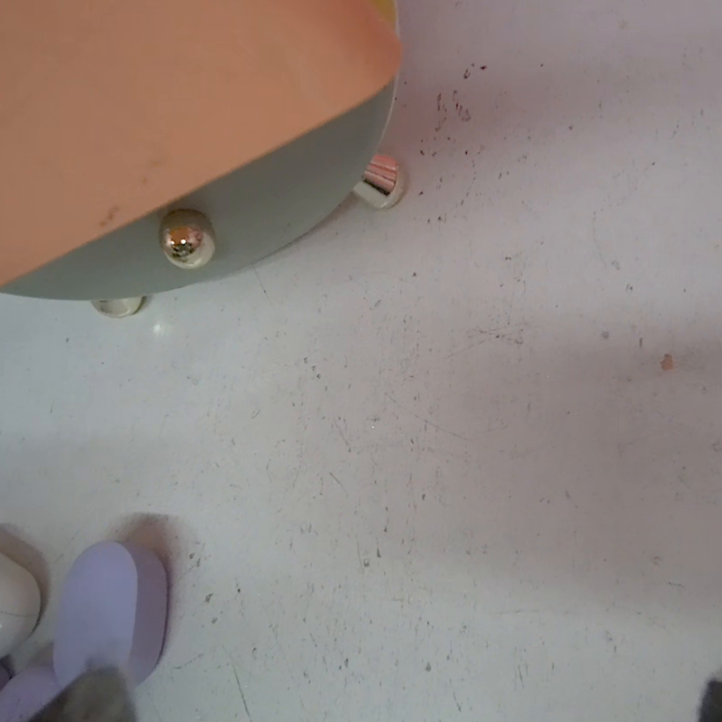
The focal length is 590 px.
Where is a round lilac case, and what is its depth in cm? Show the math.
Position in the image: (112, 610)
Edge pixels: (56, 612), (166, 619)
Size in the image = √((166 - 56)² + (619 - 612)²) = 110 px
True size ≈ 5.0 cm
Depth = focal length · true size / size in the image = 590 · 5.0 / 110 = 26.8 cm
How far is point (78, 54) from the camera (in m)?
0.080
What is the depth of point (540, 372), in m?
0.255
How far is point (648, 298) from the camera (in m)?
0.252
